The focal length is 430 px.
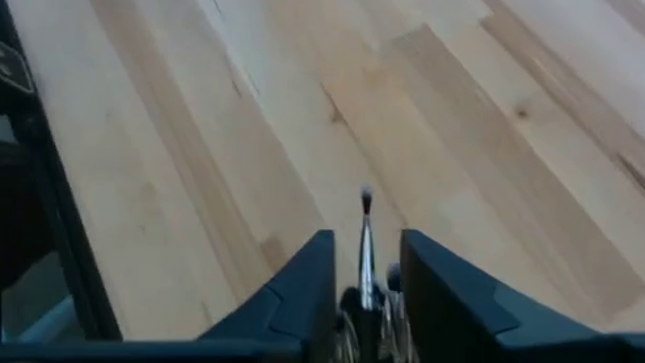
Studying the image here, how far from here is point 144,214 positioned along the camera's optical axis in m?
0.28

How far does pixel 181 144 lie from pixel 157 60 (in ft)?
0.25

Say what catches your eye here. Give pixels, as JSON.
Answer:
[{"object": "thin brush", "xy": [366, 241]}]

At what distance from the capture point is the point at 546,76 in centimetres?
27.8

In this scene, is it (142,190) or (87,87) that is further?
(87,87)

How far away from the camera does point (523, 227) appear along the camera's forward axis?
0.25 metres

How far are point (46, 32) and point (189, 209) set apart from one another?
20.8 centimetres

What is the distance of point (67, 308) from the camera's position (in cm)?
27.6

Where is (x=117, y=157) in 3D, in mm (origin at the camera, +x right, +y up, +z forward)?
(-143, 17, 302)

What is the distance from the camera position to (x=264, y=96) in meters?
0.30

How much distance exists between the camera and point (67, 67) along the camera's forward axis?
0.34 m

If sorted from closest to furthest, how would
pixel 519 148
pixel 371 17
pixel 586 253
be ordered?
pixel 586 253
pixel 519 148
pixel 371 17

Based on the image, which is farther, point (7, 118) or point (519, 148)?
point (7, 118)

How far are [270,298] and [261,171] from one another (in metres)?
0.22

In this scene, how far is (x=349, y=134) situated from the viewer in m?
0.28

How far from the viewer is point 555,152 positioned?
260 millimetres

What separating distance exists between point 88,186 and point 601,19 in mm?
371

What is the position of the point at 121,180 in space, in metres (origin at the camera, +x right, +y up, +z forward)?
(-0.137, 0.001, 0.296)
